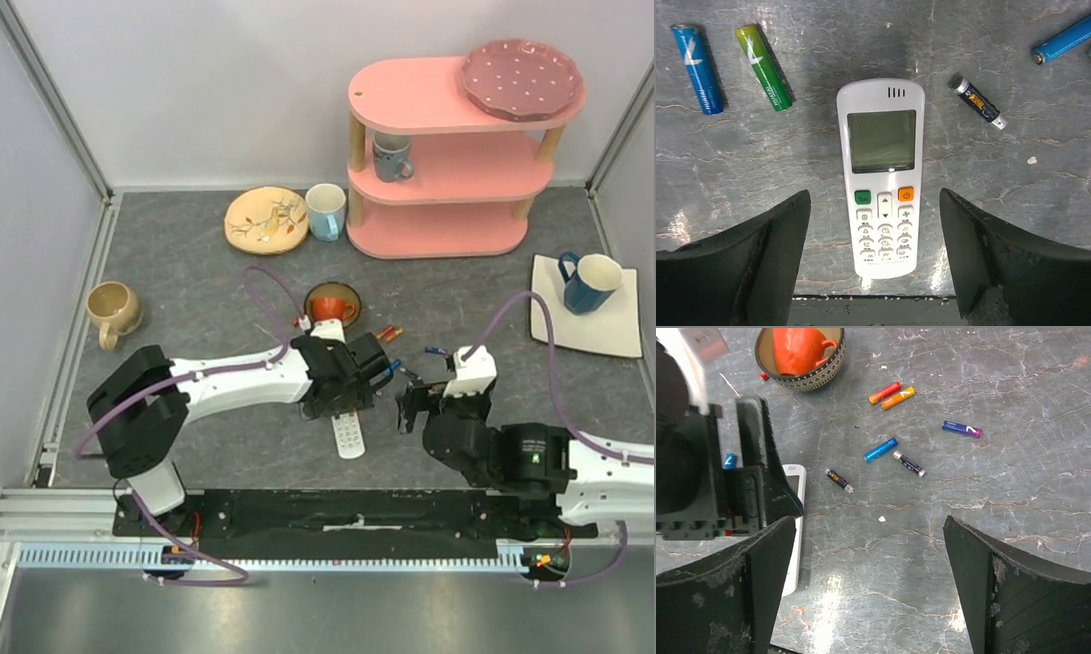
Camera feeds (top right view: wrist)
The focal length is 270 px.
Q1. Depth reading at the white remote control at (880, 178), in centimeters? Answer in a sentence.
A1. I'd say 15.7 cm.

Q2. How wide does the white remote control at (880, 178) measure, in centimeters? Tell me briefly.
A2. Close to 4.5 cm.

